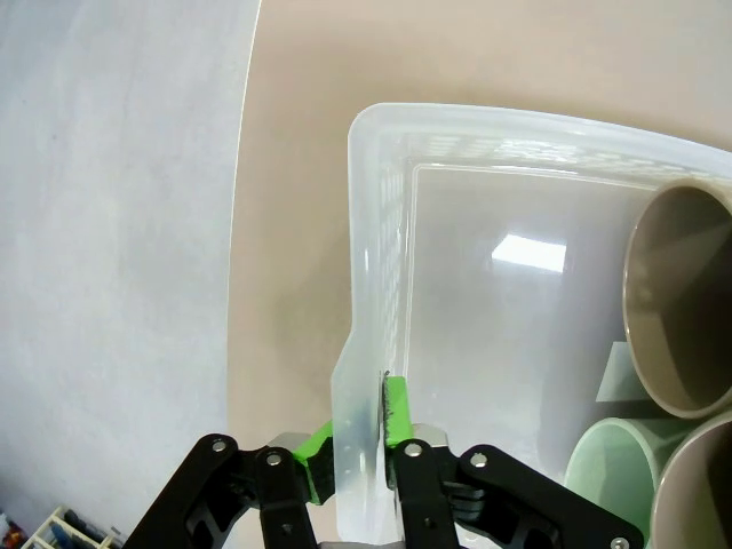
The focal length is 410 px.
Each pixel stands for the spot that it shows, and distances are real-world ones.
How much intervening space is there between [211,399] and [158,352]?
0.819 ft

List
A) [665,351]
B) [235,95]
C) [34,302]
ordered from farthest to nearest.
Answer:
[34,302] → [235,95] → [665,351]

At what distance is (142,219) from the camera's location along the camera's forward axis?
1.181 m

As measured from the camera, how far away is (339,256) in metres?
0.197

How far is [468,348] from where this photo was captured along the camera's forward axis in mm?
195

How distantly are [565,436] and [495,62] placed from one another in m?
0.189

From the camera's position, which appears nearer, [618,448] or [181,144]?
[618,448]

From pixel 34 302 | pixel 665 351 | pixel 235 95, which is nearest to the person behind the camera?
pixel 665 351

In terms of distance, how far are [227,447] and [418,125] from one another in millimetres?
108

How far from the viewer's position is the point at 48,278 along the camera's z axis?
1.348 m

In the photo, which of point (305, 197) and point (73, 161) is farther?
point (73, 161)

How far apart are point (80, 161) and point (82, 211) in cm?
17.6

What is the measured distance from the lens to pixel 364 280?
123 mm

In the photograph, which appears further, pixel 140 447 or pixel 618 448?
pixel 140 447

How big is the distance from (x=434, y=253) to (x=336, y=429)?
0.096 metres

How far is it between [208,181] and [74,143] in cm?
61.4

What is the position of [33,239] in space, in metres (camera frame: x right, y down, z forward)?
(-1.365, -0.168, 1.311)

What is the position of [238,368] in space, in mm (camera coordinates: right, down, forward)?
(-74, 51, 229)

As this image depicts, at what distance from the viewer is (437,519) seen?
0.080m

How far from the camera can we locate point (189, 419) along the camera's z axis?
1.389 m

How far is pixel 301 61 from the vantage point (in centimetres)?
17.0

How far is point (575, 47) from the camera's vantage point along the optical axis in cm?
14.5

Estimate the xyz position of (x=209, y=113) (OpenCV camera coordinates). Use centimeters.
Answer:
(-43.7, -46.8, 104.5)
